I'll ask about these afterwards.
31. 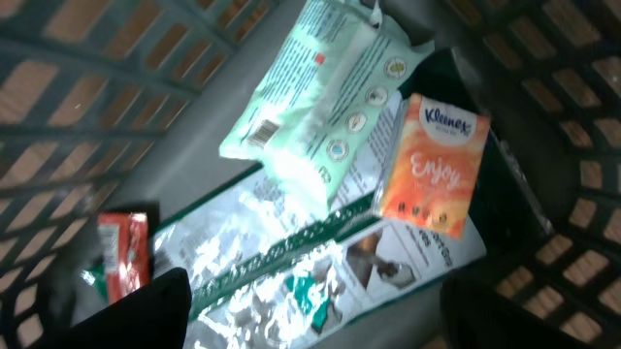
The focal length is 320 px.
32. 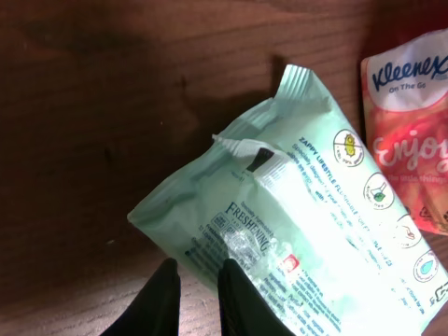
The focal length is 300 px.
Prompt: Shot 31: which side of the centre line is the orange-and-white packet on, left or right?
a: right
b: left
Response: a

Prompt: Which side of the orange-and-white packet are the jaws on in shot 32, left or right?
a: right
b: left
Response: b

